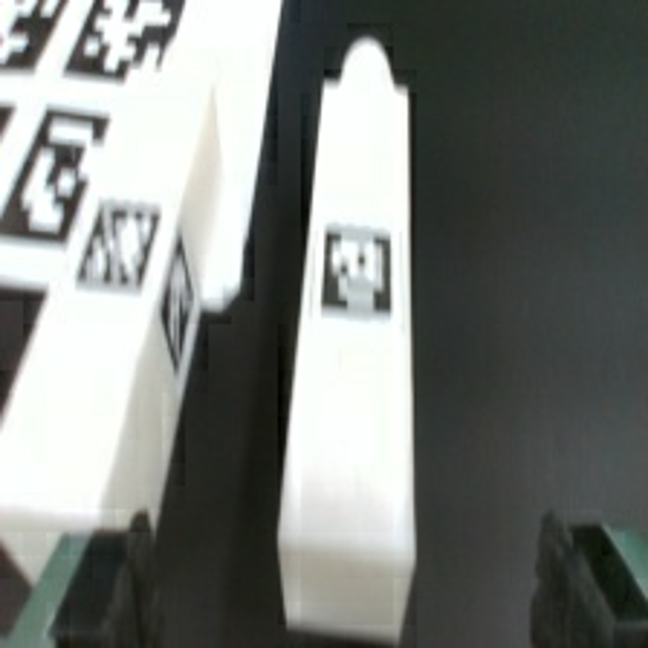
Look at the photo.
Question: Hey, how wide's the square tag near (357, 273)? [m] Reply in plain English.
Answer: Looks like 0.018 m.

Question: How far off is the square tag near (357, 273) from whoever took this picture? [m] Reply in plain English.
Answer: Somewhere near 0.129 m.

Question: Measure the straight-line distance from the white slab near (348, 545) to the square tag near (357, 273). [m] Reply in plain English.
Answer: It's about 0.046 m.

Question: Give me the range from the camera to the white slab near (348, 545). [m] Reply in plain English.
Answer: I'd estimate 0.099 m.

